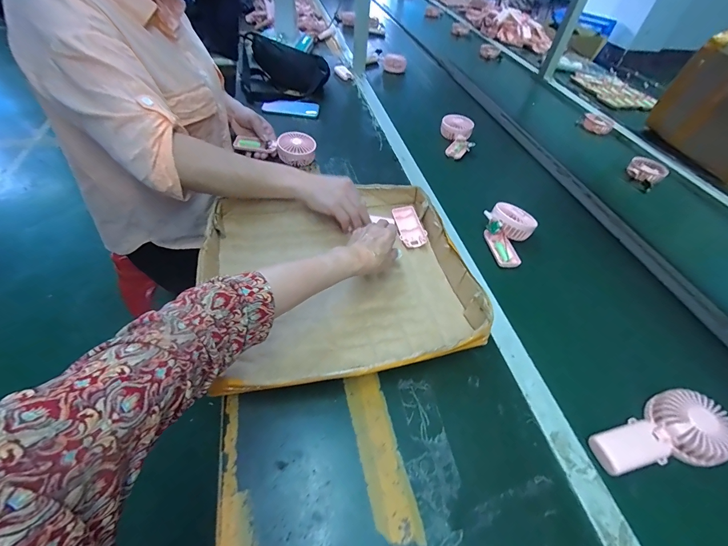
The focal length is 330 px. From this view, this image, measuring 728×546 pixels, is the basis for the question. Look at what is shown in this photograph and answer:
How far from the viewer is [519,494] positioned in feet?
1.266

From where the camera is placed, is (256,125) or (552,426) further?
(256,125)

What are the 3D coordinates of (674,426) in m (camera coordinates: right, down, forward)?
(0.398, 0.197, 0.426)

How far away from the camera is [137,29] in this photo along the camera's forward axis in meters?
0.586

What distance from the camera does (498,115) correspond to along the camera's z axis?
1090 millimetres

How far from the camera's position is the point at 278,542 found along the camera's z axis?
33.9 centimetres

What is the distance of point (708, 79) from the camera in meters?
0.974

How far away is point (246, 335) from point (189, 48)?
2.317ft

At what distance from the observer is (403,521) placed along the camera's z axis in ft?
1.176

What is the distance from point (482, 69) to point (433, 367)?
1691 millimetres

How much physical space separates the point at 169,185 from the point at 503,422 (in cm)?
59.7

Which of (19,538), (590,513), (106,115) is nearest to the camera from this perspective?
(19,538)

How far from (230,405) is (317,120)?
0.837 m

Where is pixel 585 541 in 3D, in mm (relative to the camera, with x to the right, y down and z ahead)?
(243, 294, 365)

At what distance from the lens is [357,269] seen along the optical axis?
46.2 cm

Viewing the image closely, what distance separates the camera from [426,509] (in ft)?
1.212

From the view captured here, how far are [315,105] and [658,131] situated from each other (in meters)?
1.145

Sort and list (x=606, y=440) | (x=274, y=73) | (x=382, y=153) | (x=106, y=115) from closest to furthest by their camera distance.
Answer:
(x=606, y=440), (x=106, y=115), (x=382, y=153), (x=274, y=73)

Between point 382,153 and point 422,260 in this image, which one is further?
point 382,153

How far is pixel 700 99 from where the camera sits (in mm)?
1000

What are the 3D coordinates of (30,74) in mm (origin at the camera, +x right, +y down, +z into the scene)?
(-580, -345, 579)

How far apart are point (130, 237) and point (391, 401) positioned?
72.0 centimetres

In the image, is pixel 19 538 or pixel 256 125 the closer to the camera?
pixel 19 538
